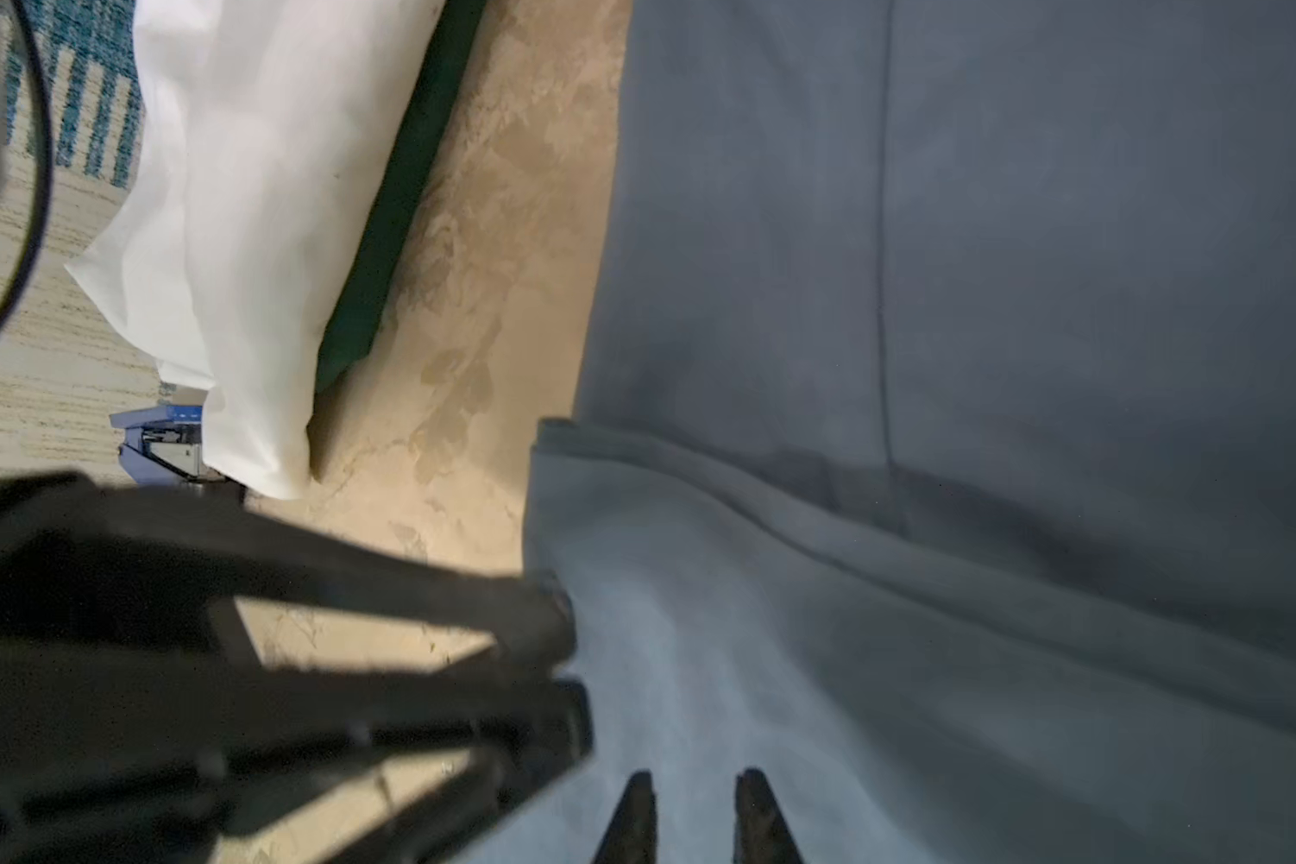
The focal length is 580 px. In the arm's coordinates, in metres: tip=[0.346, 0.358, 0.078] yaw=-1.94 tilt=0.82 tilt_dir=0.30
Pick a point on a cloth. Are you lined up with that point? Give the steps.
Cloth: pixel (1173, 442)
Going straight down, the gripper lands at: (798, 749)
Error right in the image ≈ 0.072 m
Error up in the image ≈ 0.057 m
Image right, in the arm's axes = (cos(yaw), sin(yaw)) = (cos(-1.94), sin(-1.94)) = (-0.361, -0.933)
Image up, in the arm's axes = (-sin(yaw), cos(yaw)) = (0.933, -0.361)
Move = error right · image right + error up · image up = 0.072 · (-0.361, -0.933) + 0.057 · (0.933, -0.361) = (0.027, -0.088) m
Target = tip + move = (0.346, 0.358) + (0.027, -0.088) = (0.373, 0.270) m
Distance to move = √(0.027² + (-0.088)²) = 0.092 m
Lined up (within 0.02 m)? 0.092 ≥ 0.02, so no
